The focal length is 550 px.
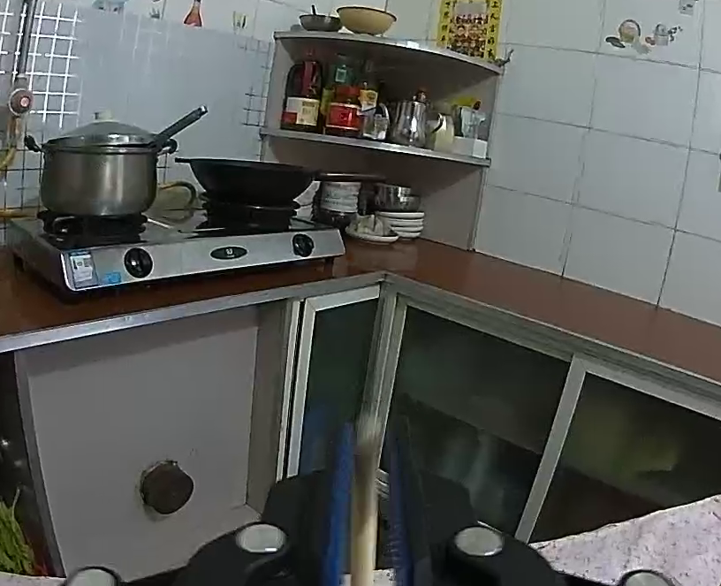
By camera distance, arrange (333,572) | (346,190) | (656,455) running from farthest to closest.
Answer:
(346,190) → (656,455) → (333,572)

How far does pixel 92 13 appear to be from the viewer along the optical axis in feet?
3.702

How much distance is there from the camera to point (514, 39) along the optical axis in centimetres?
166.0

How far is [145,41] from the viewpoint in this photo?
4.198 ft

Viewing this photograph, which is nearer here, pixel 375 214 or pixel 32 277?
pixel 32 277

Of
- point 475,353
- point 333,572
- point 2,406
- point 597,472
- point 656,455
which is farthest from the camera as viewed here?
point 475,353

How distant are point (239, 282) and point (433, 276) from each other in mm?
546

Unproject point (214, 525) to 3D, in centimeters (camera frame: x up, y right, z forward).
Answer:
(-58.5, -37.1, 125.8)

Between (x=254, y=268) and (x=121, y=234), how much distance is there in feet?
0.960

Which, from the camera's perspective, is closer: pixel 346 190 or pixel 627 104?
pixel 627 104

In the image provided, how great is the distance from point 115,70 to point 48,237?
59.1 cm

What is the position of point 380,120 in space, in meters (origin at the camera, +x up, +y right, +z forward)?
(0.538, 0.061, 1.647)

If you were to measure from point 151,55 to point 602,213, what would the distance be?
55.06 inches

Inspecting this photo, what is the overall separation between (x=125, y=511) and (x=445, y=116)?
1467mm

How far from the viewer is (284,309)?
1162 mm

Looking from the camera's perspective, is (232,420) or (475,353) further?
(475,353)

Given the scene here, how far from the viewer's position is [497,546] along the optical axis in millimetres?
75

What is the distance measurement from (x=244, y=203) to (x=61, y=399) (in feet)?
2.069

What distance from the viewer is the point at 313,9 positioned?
1.701 m

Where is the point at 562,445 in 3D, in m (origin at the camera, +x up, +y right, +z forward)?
(-0.341, 0.454, 1.137)

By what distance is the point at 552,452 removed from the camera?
45.45 inches

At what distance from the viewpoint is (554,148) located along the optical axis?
1638mm

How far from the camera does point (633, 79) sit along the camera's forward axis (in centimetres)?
143.5
